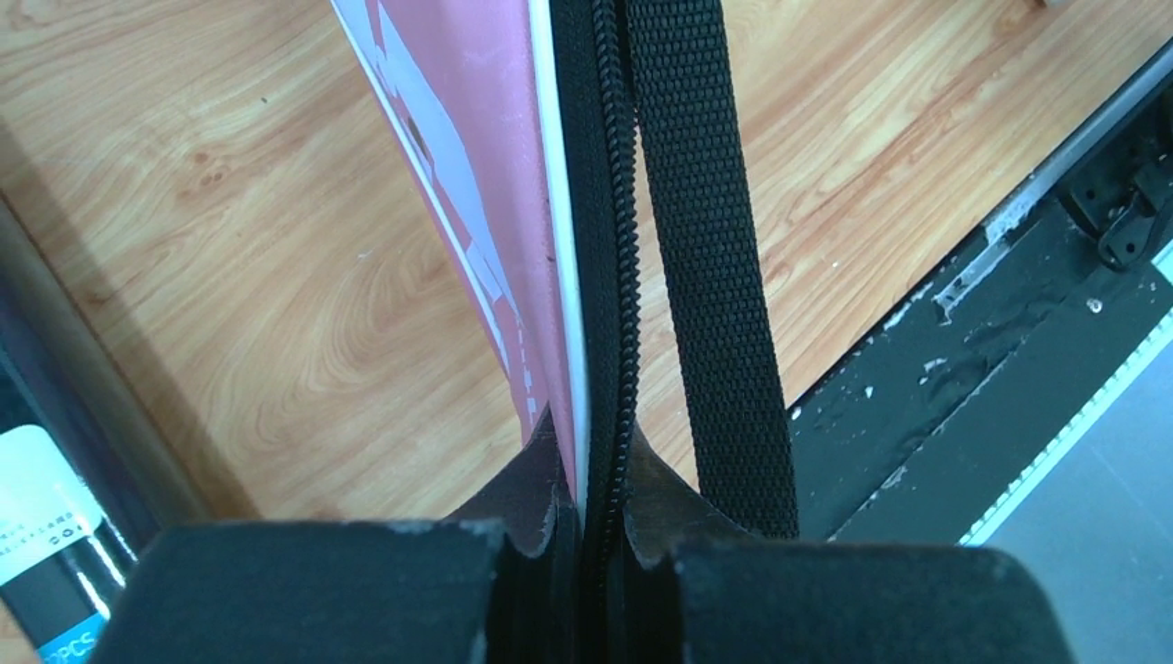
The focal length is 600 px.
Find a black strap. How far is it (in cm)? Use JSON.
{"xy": [686, 111], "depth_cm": 10.2}
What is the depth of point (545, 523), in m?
0.074
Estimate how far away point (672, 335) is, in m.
0.308
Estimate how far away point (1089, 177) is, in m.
0.344
